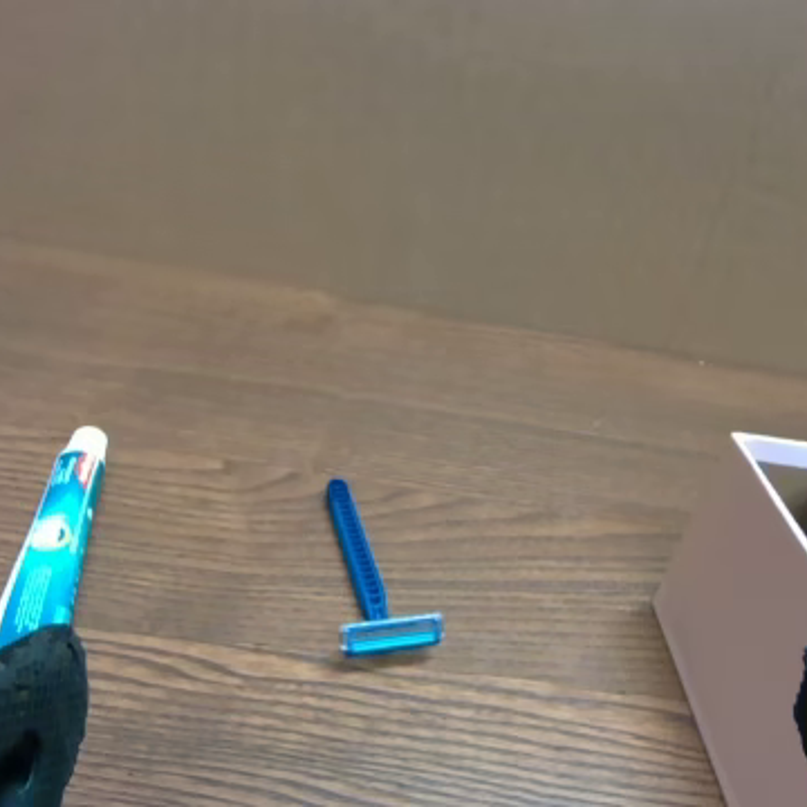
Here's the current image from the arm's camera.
Still short of the blue handle after the jaws advance 11 cm straight ahead? Yes or no? Answer: yes
The gripper needs to line up with the blue handle; what side-to-side move does that take, in cm? Answer: left 4.2 cm
